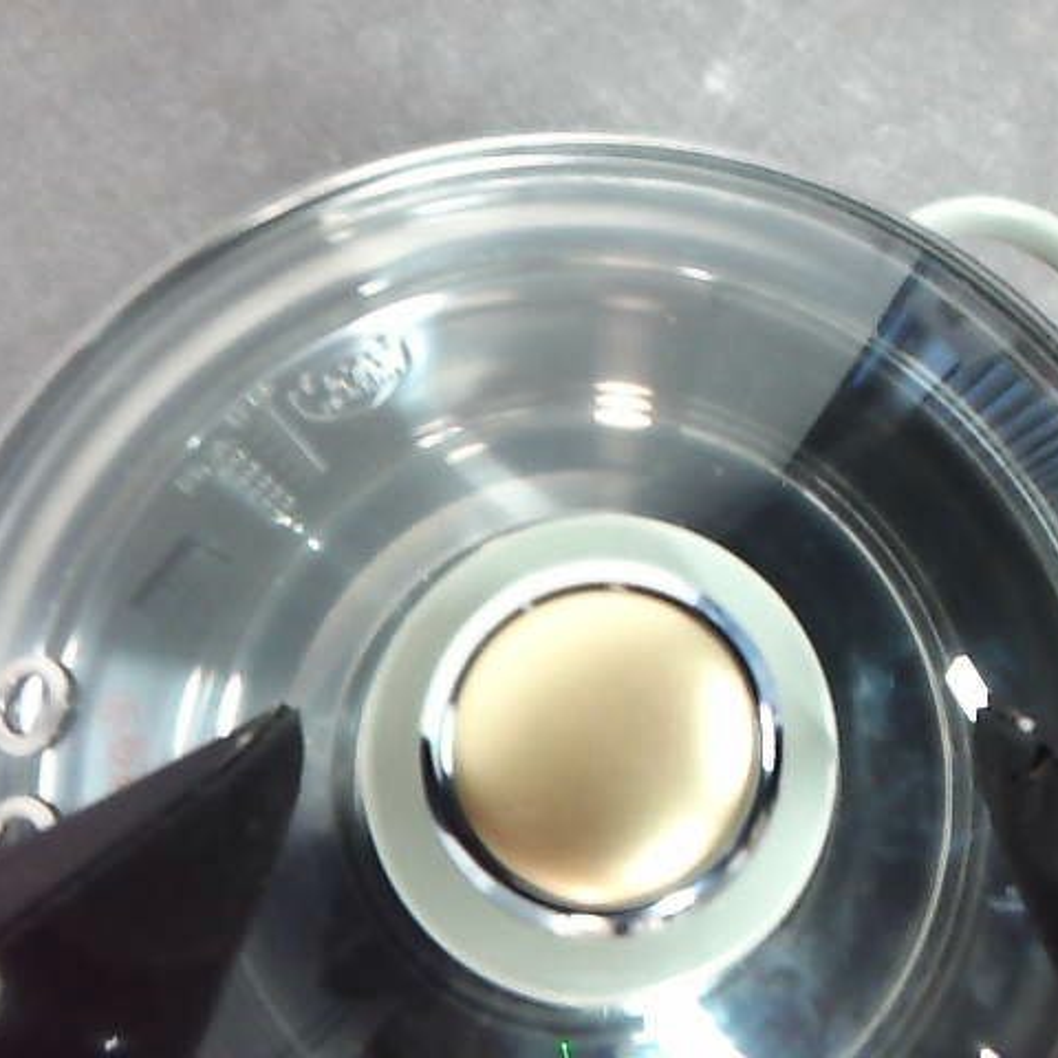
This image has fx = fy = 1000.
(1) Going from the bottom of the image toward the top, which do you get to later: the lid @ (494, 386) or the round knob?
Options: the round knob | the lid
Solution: the lid
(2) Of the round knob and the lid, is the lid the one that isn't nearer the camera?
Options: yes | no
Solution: yes
